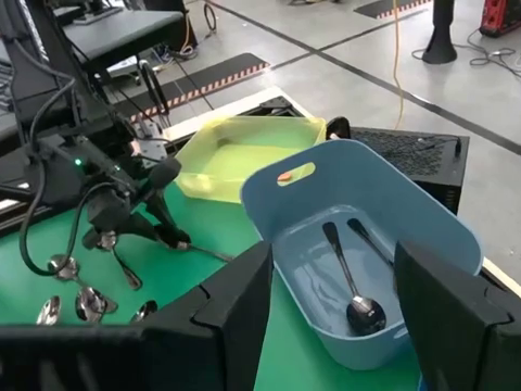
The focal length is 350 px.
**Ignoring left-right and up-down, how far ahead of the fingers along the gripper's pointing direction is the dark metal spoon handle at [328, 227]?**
395 mm

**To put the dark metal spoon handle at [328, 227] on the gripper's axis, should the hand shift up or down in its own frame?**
down

